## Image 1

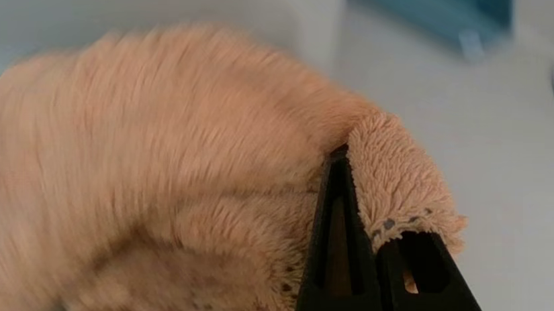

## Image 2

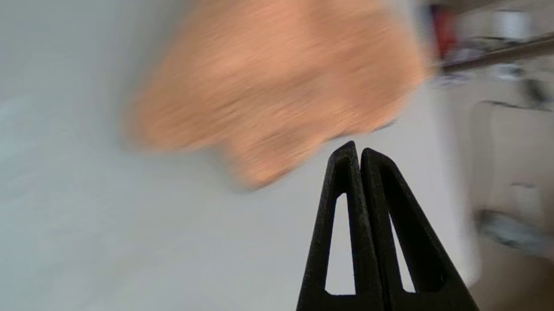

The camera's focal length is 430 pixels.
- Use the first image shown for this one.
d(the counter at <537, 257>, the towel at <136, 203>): 22.6 cm
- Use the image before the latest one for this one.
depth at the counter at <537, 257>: 23.6 cm
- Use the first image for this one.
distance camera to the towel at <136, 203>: 13.4 cm
